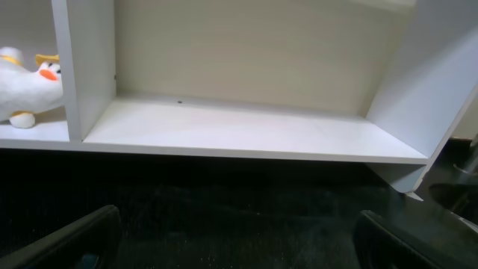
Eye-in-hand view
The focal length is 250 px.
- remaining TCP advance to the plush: 20.2 cm
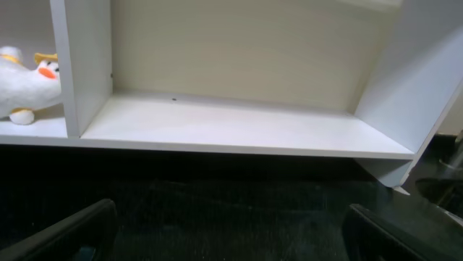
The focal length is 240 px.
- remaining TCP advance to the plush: 20.3 cm
